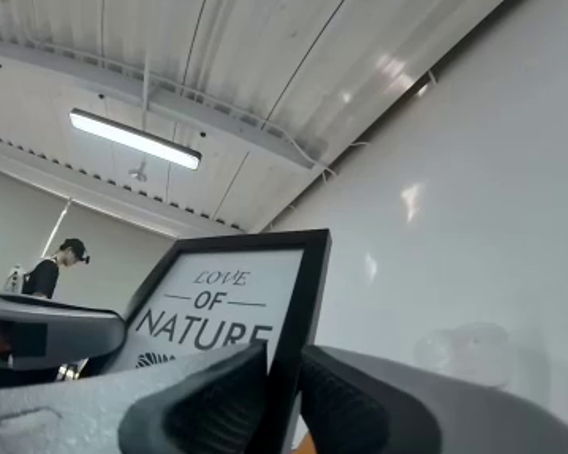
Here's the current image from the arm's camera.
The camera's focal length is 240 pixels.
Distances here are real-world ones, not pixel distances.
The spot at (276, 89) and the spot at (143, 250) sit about 2.90 m from each other.
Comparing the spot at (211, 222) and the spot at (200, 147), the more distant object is the spot at (211, 222).
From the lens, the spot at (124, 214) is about 3.35 m away.
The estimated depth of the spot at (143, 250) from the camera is 3.28 m.
